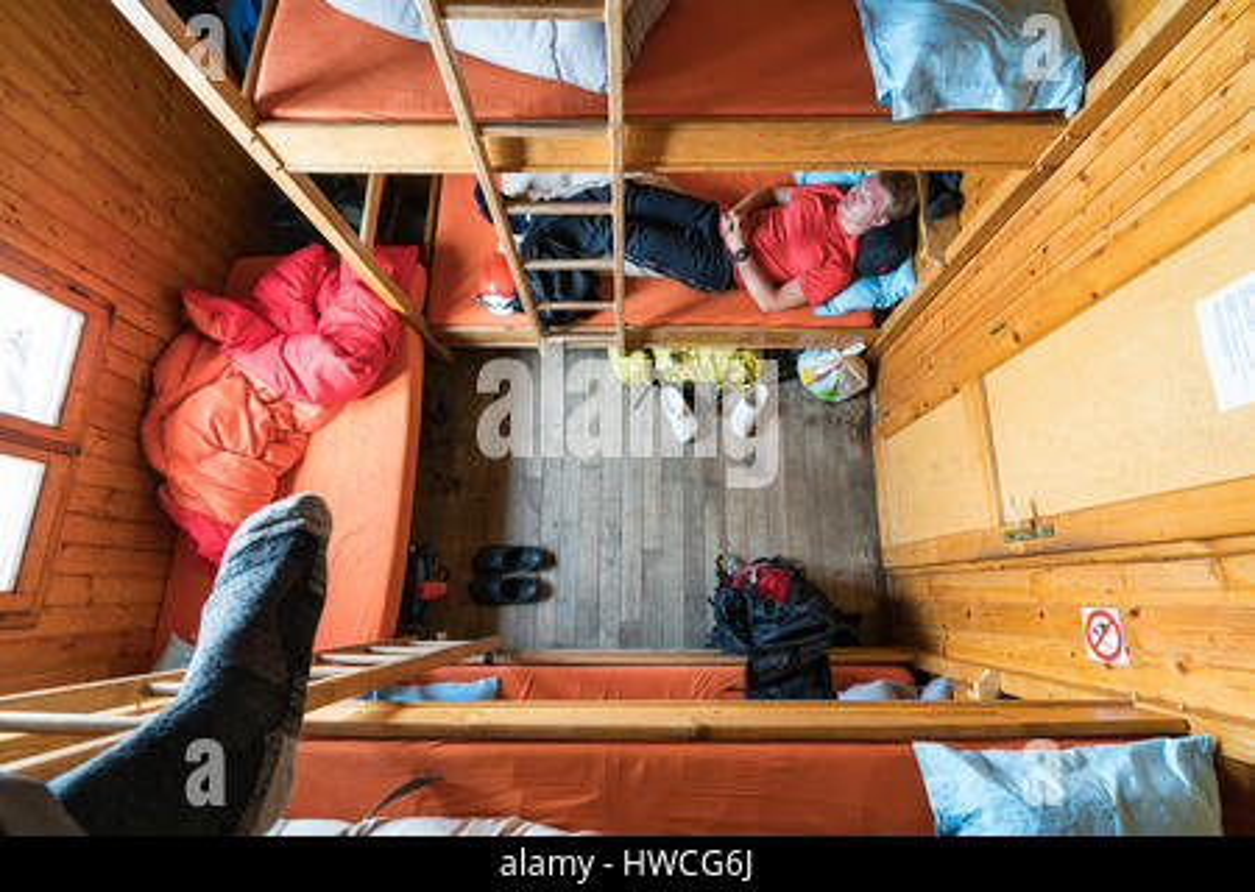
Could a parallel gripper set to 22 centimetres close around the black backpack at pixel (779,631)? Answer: no
